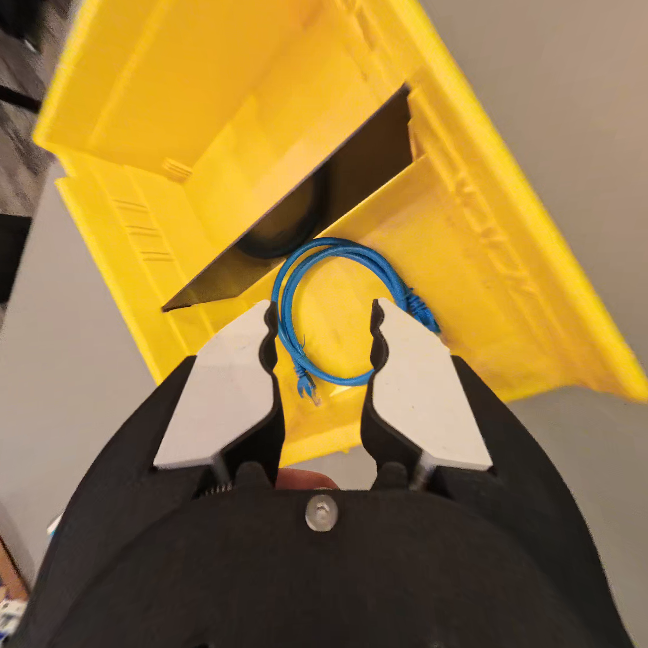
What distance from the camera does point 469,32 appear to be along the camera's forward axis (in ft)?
0.527

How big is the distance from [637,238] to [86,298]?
578 millimetres

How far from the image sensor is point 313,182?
144 mm

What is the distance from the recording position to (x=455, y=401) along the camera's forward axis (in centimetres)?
7.5

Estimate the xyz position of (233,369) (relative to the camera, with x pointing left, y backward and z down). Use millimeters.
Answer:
(29, -86, 14)

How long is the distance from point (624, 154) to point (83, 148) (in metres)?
0.342

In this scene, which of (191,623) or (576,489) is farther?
(576,489)

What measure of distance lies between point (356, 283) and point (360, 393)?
9.0 centimetres

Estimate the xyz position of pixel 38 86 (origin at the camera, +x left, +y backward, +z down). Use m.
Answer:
(1.529, -1.457, -1.272)

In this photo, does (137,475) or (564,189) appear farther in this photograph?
(564,189)

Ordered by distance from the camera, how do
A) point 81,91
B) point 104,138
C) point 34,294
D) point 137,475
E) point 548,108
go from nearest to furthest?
point 137,475 < point 548,108 < point 81,91 < point 104,138 < point 34,294

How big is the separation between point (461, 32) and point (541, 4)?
0.038 meters

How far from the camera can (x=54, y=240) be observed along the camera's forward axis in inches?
16.09

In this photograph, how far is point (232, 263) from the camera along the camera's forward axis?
18.6 centimetres

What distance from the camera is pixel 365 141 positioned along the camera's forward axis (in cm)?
13.4

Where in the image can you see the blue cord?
(329,315)

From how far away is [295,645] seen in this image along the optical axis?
0.119 feet

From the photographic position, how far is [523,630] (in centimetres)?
3.7

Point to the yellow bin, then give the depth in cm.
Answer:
[245,122], 23.0 cm
